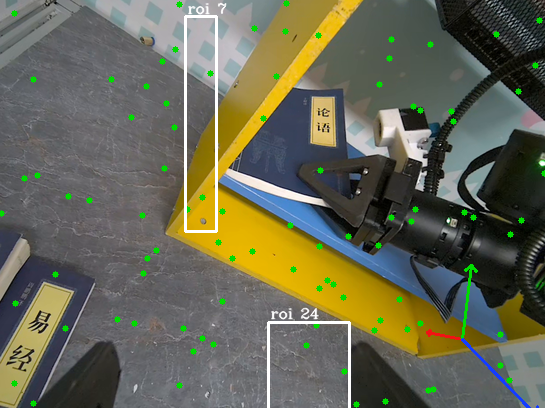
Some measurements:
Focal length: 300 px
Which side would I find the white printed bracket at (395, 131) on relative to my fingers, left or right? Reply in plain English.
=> The white printed bracket at (395, 131)? right.
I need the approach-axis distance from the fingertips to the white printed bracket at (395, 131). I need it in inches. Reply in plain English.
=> Approx. 9.6 inches.
